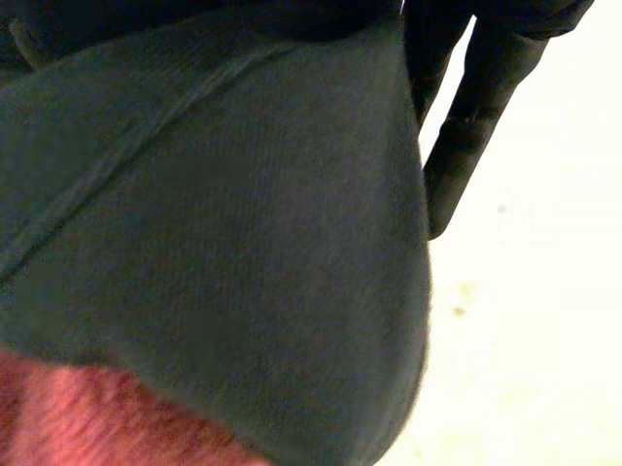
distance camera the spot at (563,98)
0.498 m
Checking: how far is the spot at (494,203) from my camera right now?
0.482 m
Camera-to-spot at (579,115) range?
0.490 m
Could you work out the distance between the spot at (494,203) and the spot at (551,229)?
0.073 m
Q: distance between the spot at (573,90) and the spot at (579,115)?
0.035 m
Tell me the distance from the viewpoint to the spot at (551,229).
0.465 m
